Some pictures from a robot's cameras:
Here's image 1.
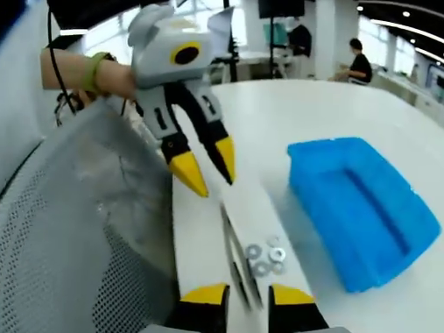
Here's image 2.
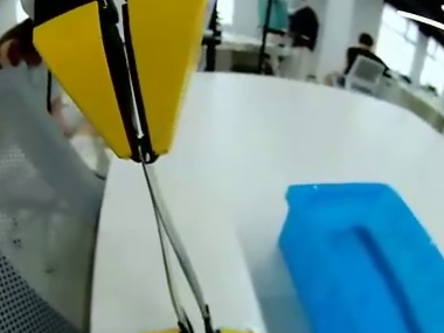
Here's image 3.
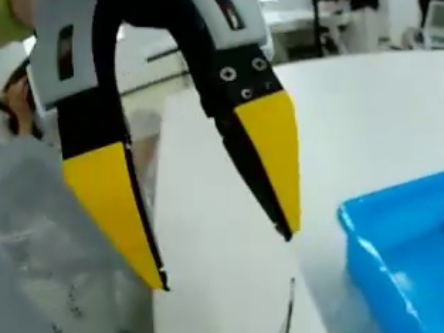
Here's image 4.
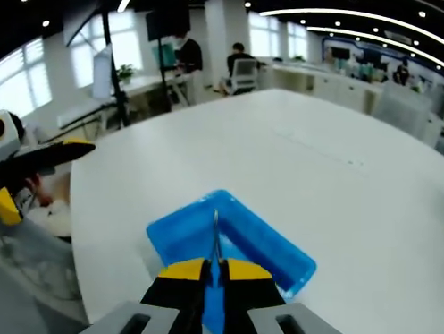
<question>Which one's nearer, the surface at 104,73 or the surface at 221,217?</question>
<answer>surface at 221,217</answer>
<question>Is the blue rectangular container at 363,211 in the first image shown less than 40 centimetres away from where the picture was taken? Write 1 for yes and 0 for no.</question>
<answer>1</answer>
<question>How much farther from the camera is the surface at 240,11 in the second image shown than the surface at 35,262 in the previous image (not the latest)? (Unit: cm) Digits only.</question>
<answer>337</answer>
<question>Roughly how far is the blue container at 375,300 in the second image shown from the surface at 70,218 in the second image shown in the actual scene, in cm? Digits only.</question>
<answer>27</answer>
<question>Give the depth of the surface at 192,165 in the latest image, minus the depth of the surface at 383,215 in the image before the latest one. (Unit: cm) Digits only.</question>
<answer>24</answer>
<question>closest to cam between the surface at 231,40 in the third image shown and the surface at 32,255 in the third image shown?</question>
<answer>surface at 231,40 in the third image shown</answer>
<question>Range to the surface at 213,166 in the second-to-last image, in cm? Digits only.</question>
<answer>36</answer>
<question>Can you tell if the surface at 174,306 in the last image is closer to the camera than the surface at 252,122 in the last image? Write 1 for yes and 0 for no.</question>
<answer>1</answer>
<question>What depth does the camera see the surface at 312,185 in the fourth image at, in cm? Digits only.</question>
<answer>34</answer>
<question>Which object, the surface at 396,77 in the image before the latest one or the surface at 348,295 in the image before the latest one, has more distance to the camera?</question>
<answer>surface at 396,77 in the image before the latest one</answer>
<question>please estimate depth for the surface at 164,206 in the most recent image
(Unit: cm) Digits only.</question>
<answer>32</answer>
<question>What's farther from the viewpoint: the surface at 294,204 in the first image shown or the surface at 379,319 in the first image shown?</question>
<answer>surface at 294,204 in the first image shown</answer>
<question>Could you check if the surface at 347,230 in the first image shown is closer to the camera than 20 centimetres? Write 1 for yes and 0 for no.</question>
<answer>1</answer>
